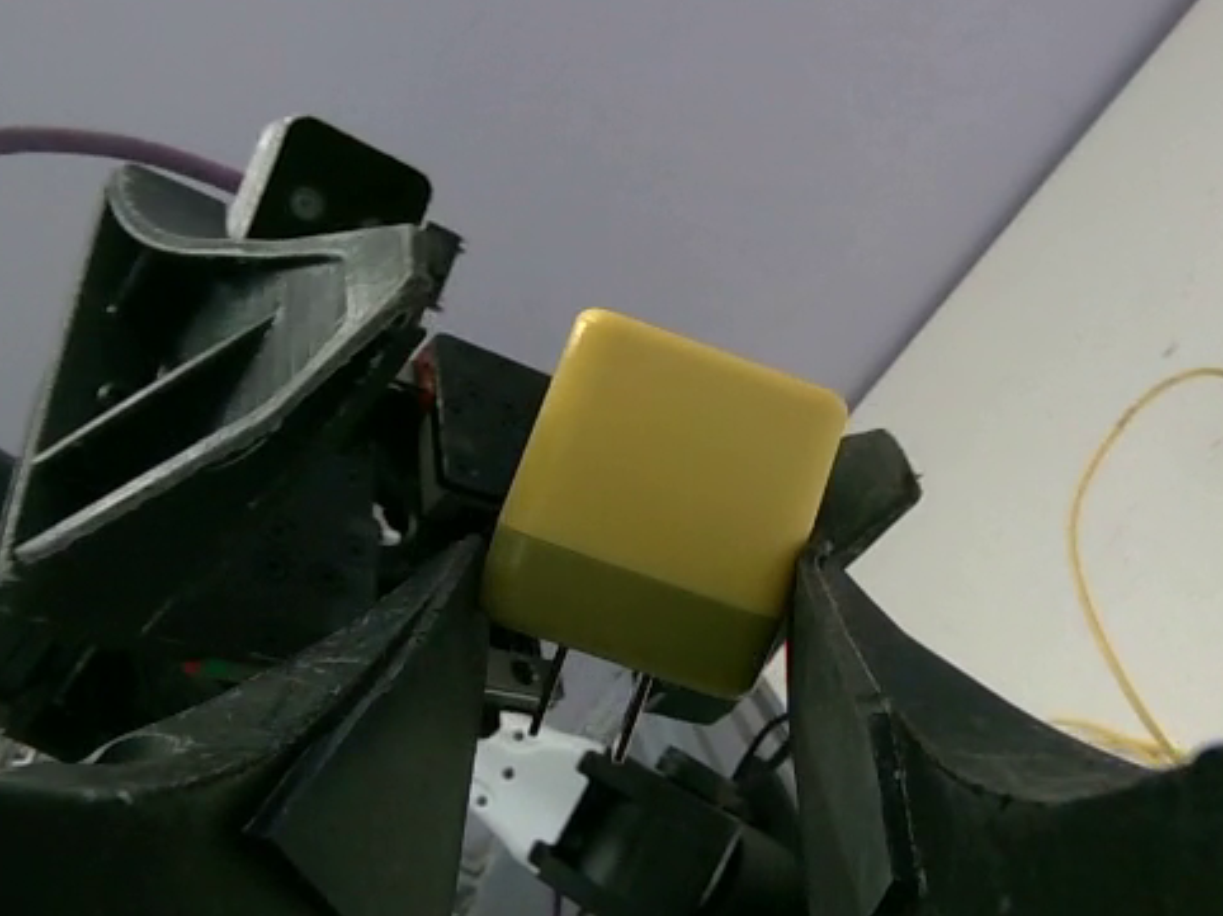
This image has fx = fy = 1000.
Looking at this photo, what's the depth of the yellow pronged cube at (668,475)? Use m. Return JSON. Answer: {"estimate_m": 0.129}
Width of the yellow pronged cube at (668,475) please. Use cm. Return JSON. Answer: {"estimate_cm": 3.8}
